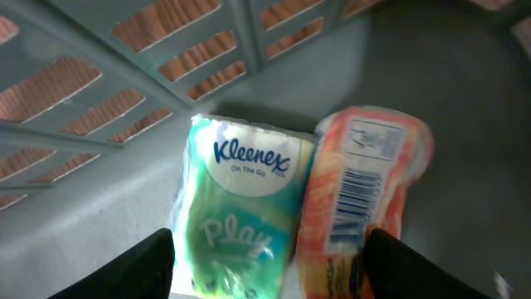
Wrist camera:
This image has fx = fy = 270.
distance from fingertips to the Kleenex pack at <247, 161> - 0.031 metres.
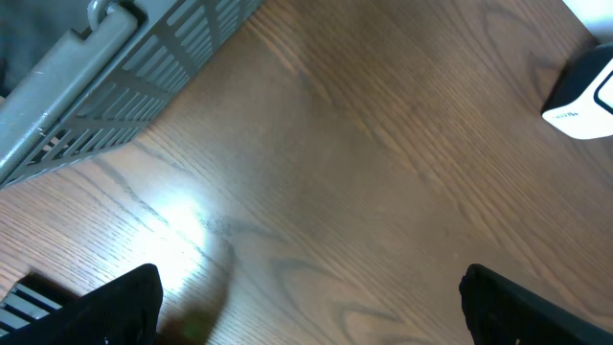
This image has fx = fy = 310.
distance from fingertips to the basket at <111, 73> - 0.148 metres.
